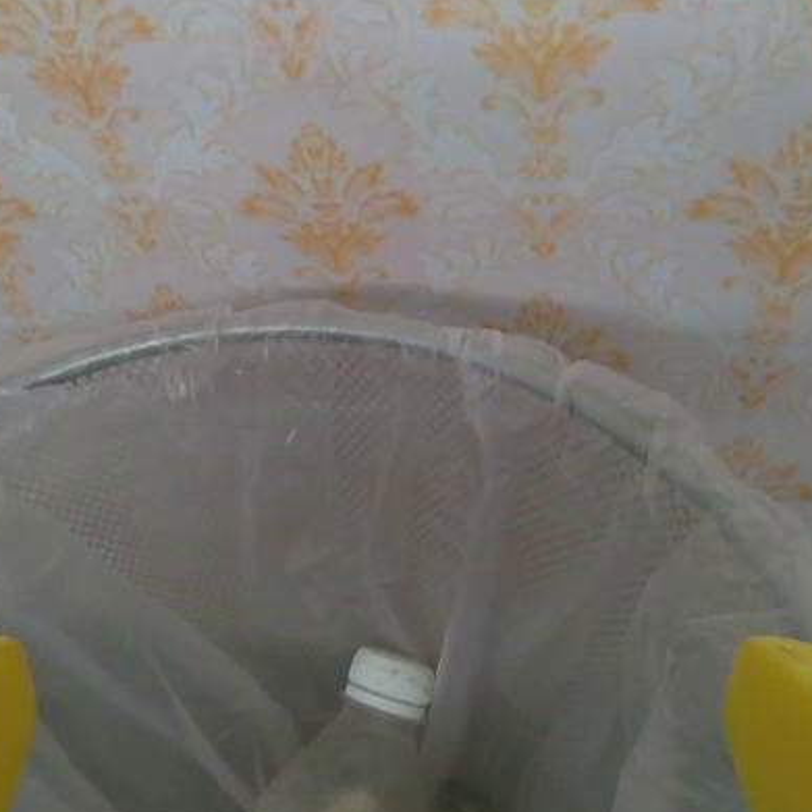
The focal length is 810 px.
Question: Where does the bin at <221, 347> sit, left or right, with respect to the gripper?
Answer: I'm going with left.

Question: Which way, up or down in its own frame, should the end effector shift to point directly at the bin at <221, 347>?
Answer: The gripper should go down.

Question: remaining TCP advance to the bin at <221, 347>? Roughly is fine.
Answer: Approx. 16 cm.

